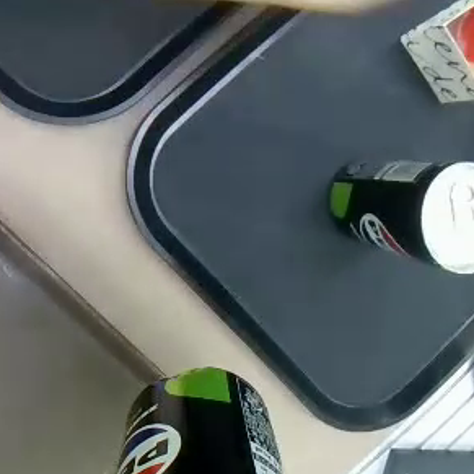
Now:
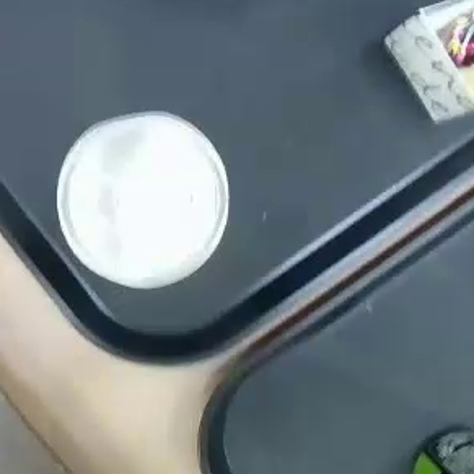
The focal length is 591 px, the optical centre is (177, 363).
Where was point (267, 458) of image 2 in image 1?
[193, 202]
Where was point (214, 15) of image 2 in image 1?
out of view
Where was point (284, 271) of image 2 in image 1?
[180, 33]
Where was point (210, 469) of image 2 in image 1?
[142, 216]
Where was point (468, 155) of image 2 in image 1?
out of view
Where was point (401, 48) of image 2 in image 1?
out of view
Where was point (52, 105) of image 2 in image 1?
out of view
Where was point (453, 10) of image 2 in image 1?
out of view
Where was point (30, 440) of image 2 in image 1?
out of view
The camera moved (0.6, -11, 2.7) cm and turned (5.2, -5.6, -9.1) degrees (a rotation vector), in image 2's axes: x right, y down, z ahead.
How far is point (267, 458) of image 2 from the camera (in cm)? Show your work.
In image 1: (193, 202)
Lens distortion: small
Corrected for the turn = (193, 202) rotated by (-5.2, 5.6, 9.1) degrees = (271, 266)
Parallax in y = 266 − 458 = -192 px
Pixels from centre = 266 − 363 = -97 px
Depth = (focal length × move down − pixels from centre × move ahead) ÷ parallax = (591 × (-11) − (-97) × 2.7) ÷ (-192) = (-6501 − (-261.9)) ÷ (-192) = -6239.1 ÷ (-192) = 32.5 cm
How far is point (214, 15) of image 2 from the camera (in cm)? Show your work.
In image 1: out of view, so can't triangulate
Depth by eye ≈ 25.6 cm
